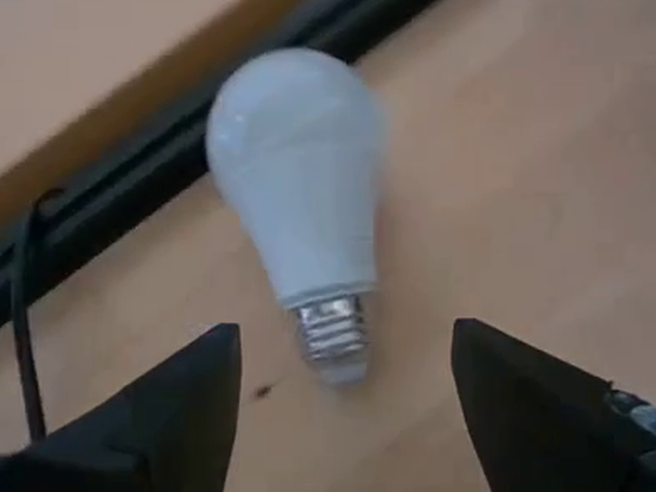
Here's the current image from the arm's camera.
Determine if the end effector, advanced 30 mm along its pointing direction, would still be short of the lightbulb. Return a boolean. true
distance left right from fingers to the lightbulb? 10 mm left
